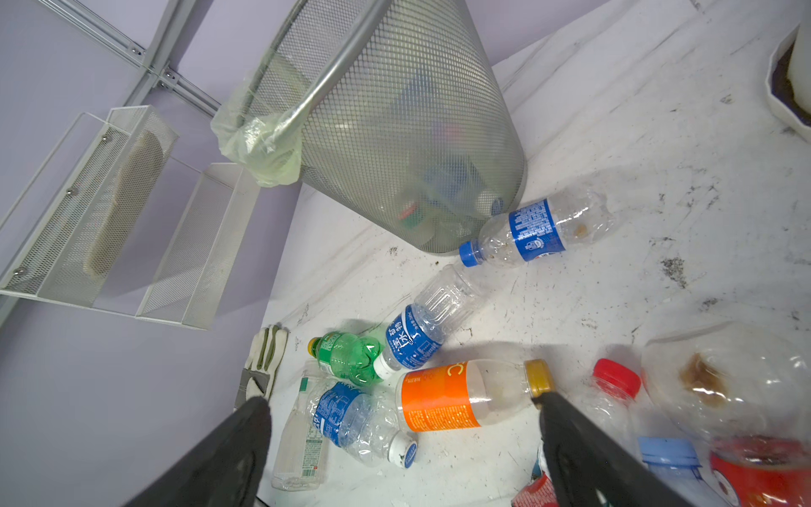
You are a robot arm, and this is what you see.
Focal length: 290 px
If a person described the orange-label bottle at (x=437, y=407) as being to the left of the blue-capped bottle at (x=567, y=220) here, did they make an error?
Answer: No
If the picture were mirrored horizontally, on which side of the orange-label bottle at (x=437, y=407) would the blue-capped bottle at (x=567, y=220) show up, left or right?
Answer: Left
